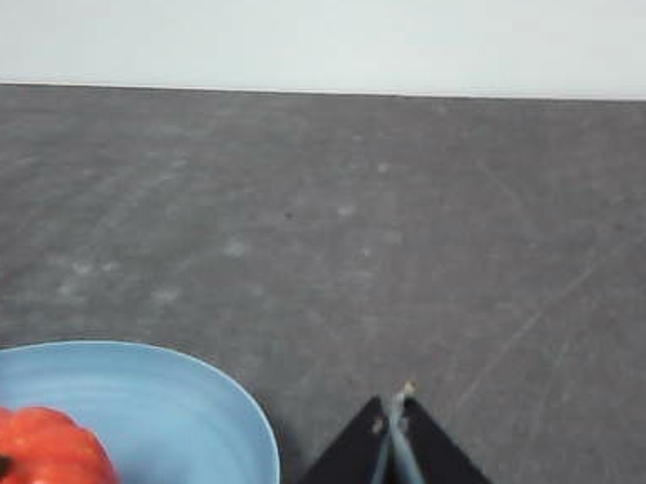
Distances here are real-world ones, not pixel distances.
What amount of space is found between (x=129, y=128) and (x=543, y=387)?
0.480 meters

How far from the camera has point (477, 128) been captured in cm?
66.9

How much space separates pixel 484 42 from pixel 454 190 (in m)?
0.241

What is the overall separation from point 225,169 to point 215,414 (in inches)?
12.06

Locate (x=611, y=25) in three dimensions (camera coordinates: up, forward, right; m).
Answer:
(0.202, 0.693, 0.269)

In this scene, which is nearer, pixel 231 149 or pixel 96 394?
pixel 96 394

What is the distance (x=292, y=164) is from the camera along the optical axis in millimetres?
609

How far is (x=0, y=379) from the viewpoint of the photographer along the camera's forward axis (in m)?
0.354

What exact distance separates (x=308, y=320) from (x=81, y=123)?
0.400m

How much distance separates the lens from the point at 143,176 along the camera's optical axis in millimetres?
600

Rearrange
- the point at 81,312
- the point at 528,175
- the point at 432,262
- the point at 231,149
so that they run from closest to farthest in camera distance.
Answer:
1. the point at 81,312
2. the point at 432,262
3. the point at 528,175
4. the point at 231,149

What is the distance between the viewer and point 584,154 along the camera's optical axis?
599 mm

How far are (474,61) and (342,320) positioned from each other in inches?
16.46

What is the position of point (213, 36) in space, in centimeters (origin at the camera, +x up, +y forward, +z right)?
(20.6, 77.9, -10.8)

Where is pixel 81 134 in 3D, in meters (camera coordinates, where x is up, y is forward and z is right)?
(0.093, 0.689, -0.210)

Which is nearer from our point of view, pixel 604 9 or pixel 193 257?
pixel 193 257

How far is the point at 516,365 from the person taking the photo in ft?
1.200

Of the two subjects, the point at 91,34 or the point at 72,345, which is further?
the point at 91,34

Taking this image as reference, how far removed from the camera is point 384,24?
740 mm

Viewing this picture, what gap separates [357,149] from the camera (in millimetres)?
634

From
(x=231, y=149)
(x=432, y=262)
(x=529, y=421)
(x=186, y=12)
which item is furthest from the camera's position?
(x=186, y=12)

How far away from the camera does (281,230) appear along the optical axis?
1.666 ft

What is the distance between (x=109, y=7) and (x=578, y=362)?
61.4cm
